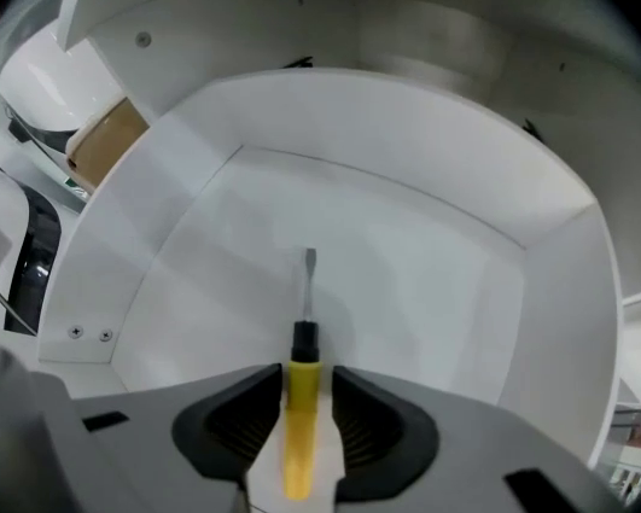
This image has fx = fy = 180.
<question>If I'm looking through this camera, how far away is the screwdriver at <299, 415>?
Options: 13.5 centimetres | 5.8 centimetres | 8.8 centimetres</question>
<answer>8.8 centimetres</answer>
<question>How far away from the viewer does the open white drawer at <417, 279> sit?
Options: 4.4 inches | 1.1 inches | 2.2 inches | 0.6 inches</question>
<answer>4.4 inches</answer>
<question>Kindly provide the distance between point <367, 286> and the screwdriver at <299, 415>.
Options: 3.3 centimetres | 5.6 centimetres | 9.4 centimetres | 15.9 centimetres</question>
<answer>9.4 centimetres</answer>
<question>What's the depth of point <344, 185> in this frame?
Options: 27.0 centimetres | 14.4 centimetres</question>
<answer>14.4 centimetres</answer>
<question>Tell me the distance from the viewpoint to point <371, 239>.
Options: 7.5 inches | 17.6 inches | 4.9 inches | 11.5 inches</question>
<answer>4.9 inches</answer>
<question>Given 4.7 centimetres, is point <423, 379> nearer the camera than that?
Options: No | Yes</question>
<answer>No</answer>
